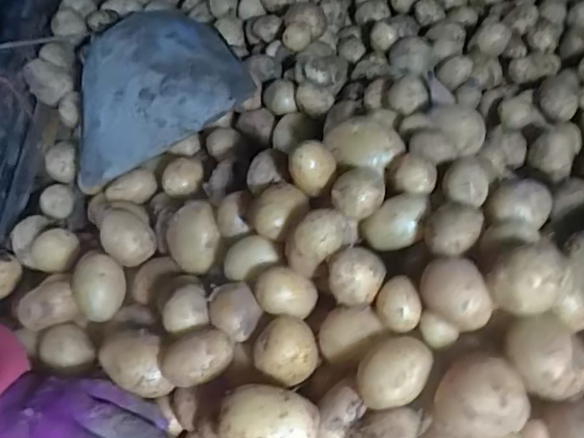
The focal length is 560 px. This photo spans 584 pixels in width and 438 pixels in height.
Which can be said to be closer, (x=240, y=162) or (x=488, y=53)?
(x=240, y=162)

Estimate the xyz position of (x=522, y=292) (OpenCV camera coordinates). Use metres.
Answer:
(0.128, 0.041, 0.302)

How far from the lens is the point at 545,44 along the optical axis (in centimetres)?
71.2

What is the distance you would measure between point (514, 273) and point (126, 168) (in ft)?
1.229

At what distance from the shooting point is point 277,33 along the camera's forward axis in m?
0.647

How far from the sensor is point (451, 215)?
1.165 feet

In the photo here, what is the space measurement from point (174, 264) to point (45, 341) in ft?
0.362

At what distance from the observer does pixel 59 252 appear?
504 millimetres

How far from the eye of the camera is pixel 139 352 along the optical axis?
1.284 ft

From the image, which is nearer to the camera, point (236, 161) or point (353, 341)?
point (353, 341)

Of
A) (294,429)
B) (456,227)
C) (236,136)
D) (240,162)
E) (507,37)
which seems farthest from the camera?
(507,37)

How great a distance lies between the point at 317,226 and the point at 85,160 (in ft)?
1.001

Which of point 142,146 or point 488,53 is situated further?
point 488,53

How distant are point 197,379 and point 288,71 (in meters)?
0.346

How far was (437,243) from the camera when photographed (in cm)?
34.8

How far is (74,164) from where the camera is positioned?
61.7 centimetres

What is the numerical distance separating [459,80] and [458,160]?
24.7 centimetres

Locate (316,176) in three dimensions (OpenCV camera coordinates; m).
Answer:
(0.018, -0.030, 0.395)

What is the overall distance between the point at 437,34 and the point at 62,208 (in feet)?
1.632

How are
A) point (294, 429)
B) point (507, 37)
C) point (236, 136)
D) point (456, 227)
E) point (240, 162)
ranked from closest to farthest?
point (294, 429) → point (456, 227) → point (240, 162) → point (236, 136) → point (507, 37)

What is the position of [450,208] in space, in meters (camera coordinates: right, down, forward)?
(0.104, -0.007, 0.359)

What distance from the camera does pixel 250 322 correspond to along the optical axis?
38.1 cm

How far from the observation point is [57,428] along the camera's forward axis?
0.351 m
